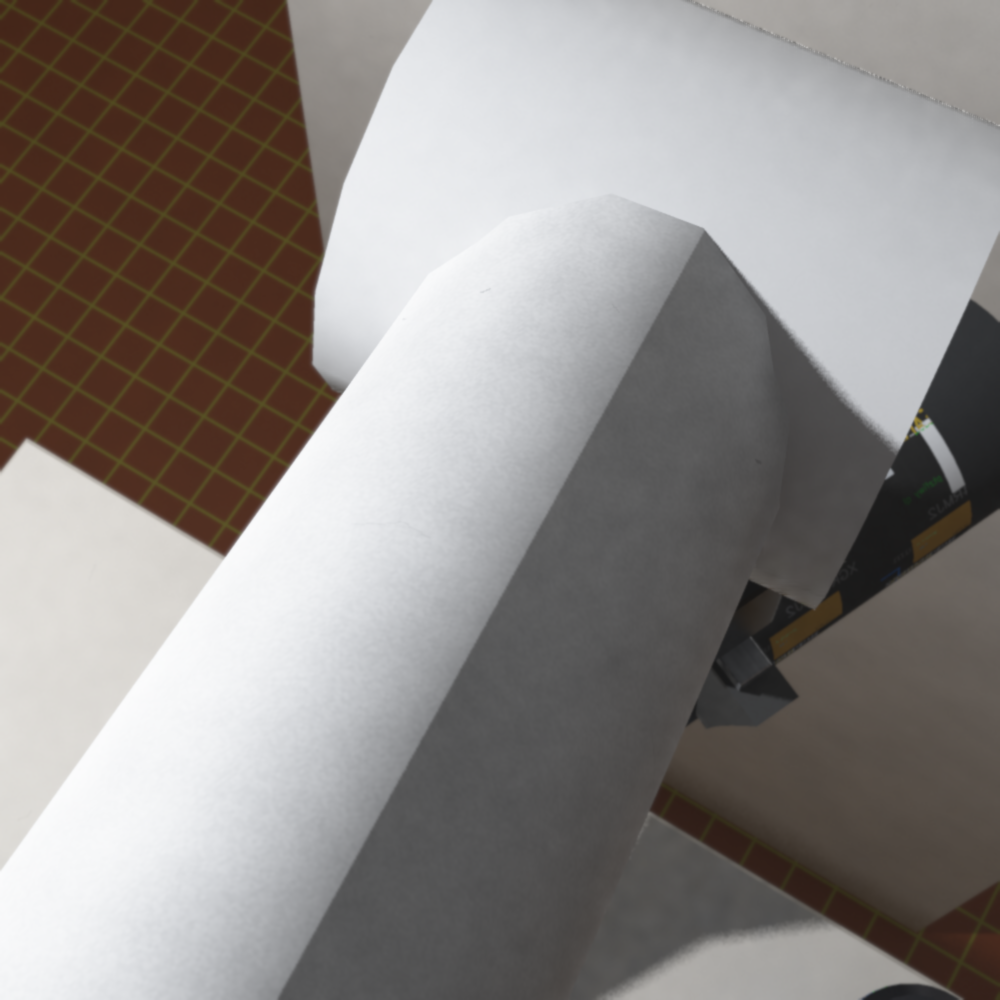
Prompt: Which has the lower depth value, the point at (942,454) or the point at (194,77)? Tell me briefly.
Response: The point at (942,454) is closest.

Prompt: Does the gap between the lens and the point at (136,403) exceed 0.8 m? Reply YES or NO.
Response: YES

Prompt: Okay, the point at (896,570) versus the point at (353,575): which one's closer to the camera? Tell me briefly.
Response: The point at (353,575) is closer to the camera.

